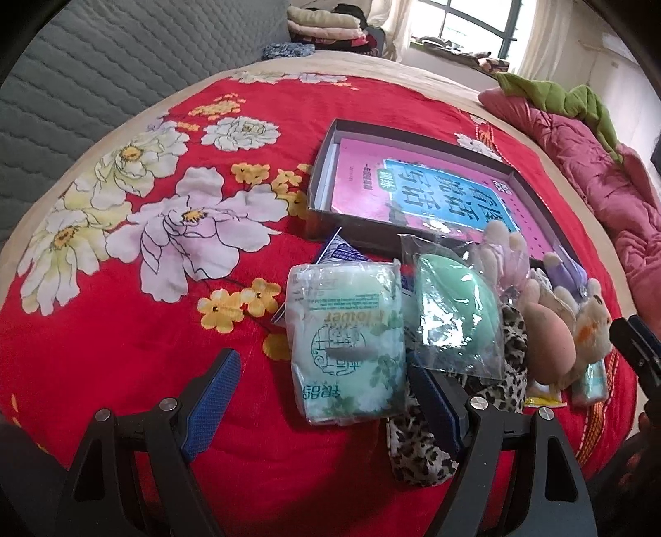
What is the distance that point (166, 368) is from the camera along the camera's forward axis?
12.8 cm

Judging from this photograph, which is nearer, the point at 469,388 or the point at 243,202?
the point at 469,388

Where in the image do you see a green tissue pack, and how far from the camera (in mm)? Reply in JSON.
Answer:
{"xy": [347, 339], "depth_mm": 113}

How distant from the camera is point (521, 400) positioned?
0.109 m

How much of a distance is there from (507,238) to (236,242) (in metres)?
0.195

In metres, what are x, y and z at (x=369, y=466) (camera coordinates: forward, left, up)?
(0.111, -0.024, -0.099)

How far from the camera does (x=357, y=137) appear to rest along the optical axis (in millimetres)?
317

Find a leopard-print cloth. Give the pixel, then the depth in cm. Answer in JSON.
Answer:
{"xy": [422, 450], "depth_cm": 9.6}

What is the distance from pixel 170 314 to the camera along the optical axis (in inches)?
5.75

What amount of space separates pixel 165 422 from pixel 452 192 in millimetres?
325

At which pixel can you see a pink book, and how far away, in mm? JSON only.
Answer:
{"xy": [434, 194], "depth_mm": 255}

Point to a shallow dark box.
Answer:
(331, 145)

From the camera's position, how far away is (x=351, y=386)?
110 millimetres

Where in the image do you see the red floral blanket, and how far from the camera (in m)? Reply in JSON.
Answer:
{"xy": [124, 339], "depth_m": 0.129}

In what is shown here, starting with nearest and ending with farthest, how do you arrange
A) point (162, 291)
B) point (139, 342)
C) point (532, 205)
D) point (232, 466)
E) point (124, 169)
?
point (232, 466) < point (139, 342) < point (162, 291) < point (124, 169) < point (532, 205)

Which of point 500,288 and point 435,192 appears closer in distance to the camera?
point 500,288

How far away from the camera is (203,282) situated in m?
0.147

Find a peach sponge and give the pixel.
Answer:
(550, 347)

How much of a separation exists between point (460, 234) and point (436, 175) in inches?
4.48

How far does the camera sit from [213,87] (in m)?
0.397

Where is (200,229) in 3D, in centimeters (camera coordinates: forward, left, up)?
(16.9, 9.2, 4.0)

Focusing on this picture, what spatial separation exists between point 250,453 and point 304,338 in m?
0.070

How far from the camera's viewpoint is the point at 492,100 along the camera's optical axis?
2.260 ft
